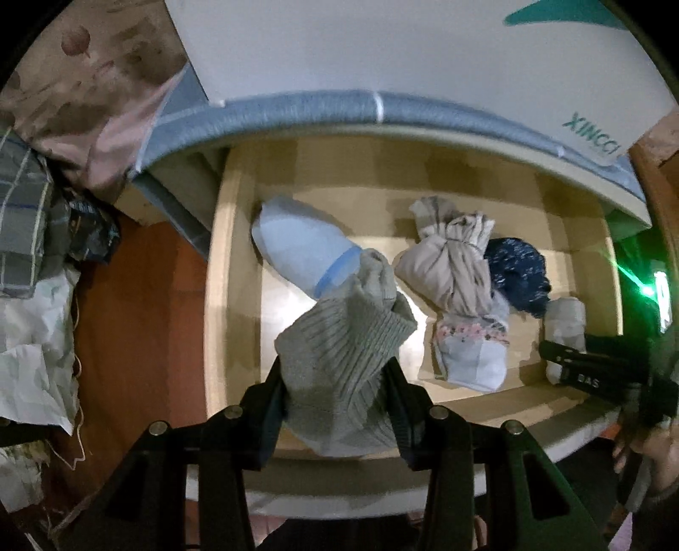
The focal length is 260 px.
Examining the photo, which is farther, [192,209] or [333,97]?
[192,209]

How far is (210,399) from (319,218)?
0.526 ft

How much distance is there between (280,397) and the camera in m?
0.10

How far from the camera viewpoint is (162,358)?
20.73 inches

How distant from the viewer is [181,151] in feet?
0.34

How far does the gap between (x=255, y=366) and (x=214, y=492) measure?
17.5 centimetres

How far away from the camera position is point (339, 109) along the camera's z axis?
0.10 metres

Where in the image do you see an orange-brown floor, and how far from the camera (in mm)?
(140, 318), 543 mm

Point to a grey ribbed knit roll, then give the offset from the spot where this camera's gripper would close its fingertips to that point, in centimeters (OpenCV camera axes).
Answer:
[343,352], offset (0.4, -1.0, -2.5)

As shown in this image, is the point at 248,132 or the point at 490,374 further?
the point at 490,374

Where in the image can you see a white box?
[382, 51]

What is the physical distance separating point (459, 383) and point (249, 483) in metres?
0.17

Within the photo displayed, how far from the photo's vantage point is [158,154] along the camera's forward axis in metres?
0.10

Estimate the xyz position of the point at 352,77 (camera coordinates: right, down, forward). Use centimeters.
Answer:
(0.9, -10.5, 9.6)

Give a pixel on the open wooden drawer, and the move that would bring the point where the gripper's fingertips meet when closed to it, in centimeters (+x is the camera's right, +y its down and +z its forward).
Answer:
(229, 263), offset (-7.2, -5.3, 3.6)

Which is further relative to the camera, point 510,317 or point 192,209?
point 510,317

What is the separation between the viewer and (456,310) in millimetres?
198

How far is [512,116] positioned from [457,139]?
0.05 meters

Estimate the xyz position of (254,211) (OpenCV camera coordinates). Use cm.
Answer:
(-7.2, -7.1, 21.7)

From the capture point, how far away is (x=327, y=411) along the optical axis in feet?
0.33

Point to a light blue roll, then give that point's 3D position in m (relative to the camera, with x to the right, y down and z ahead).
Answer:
(301, 250), at (-0.025, -0.030, 0.193)

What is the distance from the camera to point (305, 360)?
0.10 m
